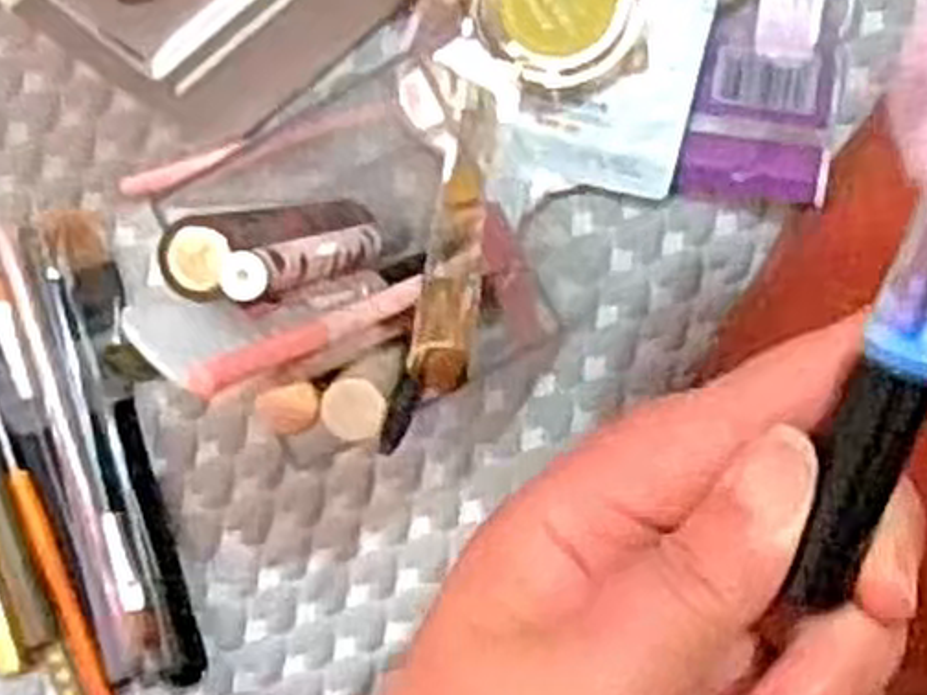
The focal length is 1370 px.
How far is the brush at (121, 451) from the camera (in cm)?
41.3
